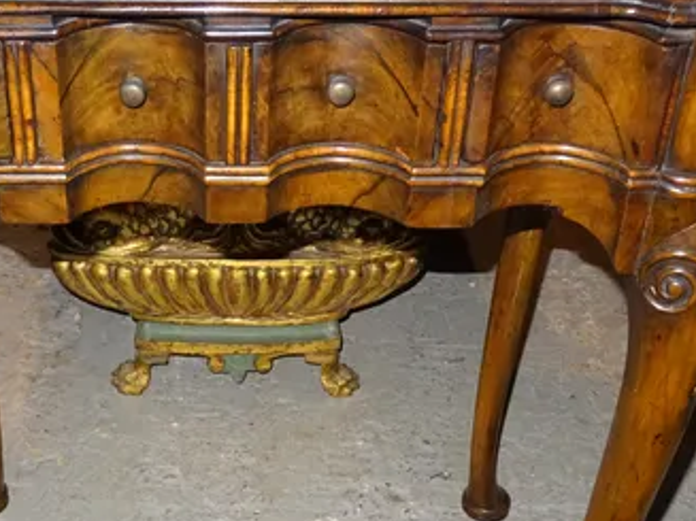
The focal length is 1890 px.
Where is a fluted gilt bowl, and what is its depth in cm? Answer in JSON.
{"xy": [235, 281], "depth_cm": 174.6}
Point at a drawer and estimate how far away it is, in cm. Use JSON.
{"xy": [582, 92], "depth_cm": 116.0}
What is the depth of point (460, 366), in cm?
191.3
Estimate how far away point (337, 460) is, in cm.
176.9
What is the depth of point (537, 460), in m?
1.771
